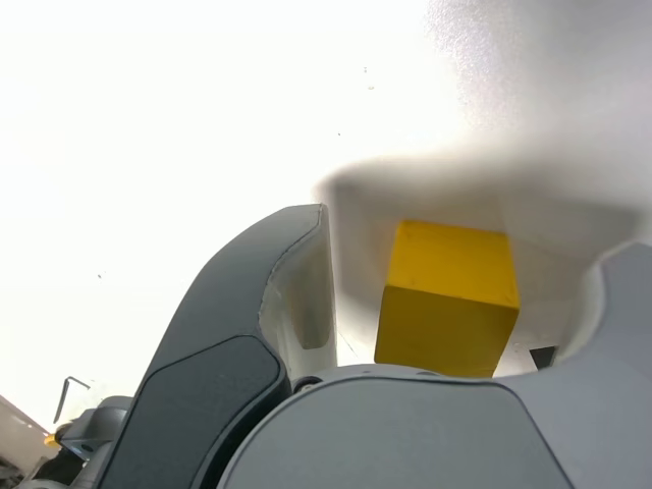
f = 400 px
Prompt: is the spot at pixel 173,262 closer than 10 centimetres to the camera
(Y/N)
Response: N

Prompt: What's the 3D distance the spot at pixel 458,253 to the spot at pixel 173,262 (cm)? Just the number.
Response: 14.2

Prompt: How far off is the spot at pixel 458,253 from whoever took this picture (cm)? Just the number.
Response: 13.7

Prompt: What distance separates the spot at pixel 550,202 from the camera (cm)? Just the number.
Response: 13.5

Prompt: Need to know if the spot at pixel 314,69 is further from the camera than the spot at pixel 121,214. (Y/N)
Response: N

